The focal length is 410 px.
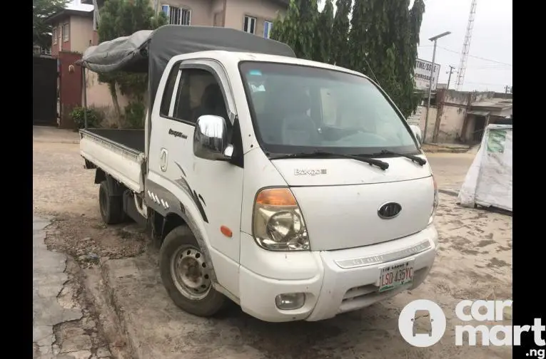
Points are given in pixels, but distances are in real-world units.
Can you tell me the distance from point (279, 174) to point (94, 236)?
366 cm

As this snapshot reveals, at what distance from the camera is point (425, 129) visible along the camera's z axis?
24.6 metres

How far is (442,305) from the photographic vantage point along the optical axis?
12.7ft

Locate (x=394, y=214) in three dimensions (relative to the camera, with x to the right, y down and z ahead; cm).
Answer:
(82, 24, 278)

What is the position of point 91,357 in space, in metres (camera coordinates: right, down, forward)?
(-1.26, 1.24, 2.88)

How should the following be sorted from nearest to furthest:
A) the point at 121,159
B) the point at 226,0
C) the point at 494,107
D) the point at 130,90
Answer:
the point at 121,159 < the point at 130,90 < the point at 226,0 < the point at 494,107

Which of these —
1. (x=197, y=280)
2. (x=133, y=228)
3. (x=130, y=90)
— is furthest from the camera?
(x=130, y=90)

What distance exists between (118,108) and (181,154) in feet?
29.7

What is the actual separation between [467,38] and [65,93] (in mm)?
35701

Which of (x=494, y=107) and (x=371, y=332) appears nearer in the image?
(x=371, y=332)

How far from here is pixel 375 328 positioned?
3369 millimetres

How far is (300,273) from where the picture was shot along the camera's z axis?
2.42 m

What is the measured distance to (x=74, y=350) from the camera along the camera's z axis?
2938mm

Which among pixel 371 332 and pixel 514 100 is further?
pixel 514 100

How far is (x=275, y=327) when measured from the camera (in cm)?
325

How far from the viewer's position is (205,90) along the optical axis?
323 centimetres

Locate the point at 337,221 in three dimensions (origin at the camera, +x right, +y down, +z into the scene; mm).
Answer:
(398, 256, 2531)

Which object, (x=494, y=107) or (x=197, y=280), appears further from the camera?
(x=494, y=107)

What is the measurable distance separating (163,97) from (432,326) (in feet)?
10.00

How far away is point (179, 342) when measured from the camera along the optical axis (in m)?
2.99

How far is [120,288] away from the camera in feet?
12.4

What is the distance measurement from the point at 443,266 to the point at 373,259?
8.49 ft

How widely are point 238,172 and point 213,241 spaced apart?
0.54 meters
